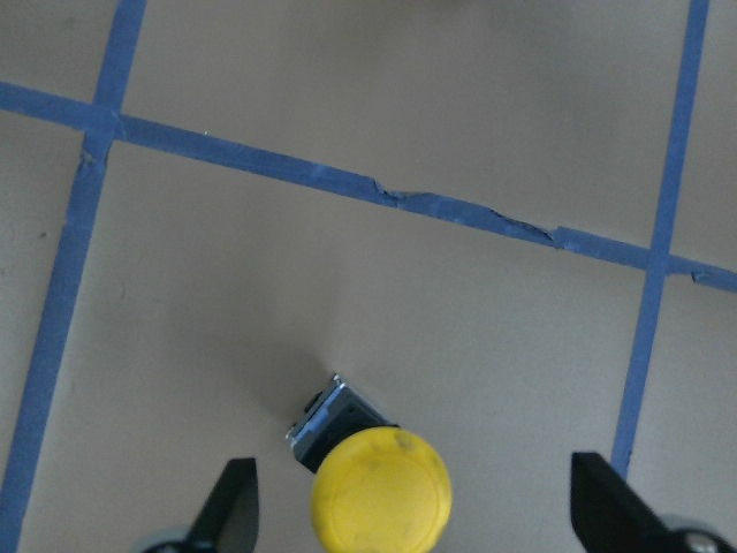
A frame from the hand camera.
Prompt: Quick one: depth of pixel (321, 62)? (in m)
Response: 0.211 m

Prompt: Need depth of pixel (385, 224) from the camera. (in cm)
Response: 21.7 cm

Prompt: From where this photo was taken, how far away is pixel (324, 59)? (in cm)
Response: 21.1 cm

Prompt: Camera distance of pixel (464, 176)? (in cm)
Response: 22.3 cm

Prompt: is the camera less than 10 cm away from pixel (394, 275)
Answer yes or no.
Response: no

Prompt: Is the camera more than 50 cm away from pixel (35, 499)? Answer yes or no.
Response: no

